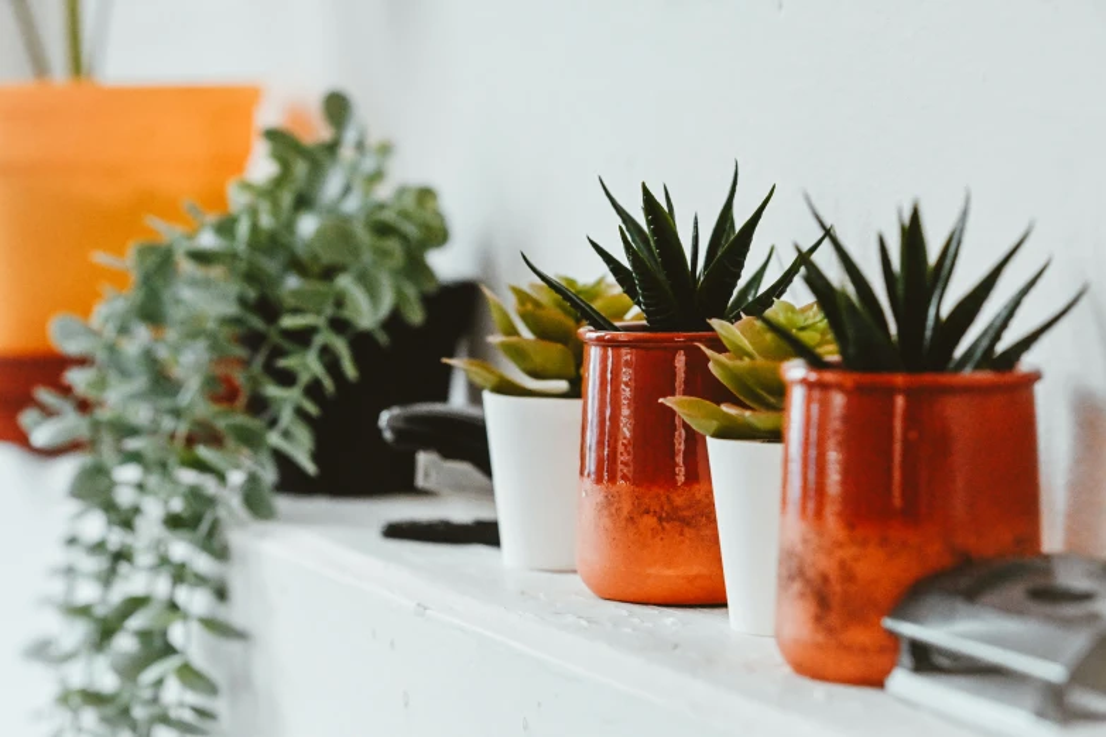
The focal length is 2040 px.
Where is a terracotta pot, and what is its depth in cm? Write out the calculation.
Position in the image: (894, 500)
Opposite edges: (784, 655), (988, 373)
Size in the image = sqrt((988 - 784)**2 + (655 - 373)**2) = 348 px
Actual size ~ 9.3 cm
Depth = focal length * actual size / size in the image = 2040 * 9.3 / 348 = 54.5 cm
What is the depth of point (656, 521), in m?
0.640
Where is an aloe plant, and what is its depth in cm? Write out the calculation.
Position in the image: (917, 309)
Opposite edges: (767, 318), (1064, 315)
Size in the image = sqrt((1064 - 767)**2 + (318 - 315)**2) = 297 px
Actual size ~ 8.2 cm
Depth = focal length * actual size / size in the image = 2040 * 8.2 / 297 = 56.3 cm
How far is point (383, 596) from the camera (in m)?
0.727
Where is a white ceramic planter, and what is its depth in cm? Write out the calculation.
Position in the image: (749, 527)
Opposite edges: (743, 441), (754, 634)
Size in the image = sqrt((754 - 743)**2 + (634 - 441)**2) = 193 px
Actual size ~ 5.8 cm
Depth = focal length * actual size / size in the image = 2040 * 5.8 / 193 = 61.3 cm
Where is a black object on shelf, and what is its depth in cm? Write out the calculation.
Position in the image: (379, 393)
Opposite edges: (319, 492), (466, 283)
Size in the image = sqrt((466 - 319)**2 + (492 - 283)**2) = 256 px
Actual size ~ 11.5 cm
Depth = focal length * actual size / size in the image = 2040 * 11.5 / 256 = 91.6 cm
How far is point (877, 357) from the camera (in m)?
0.550
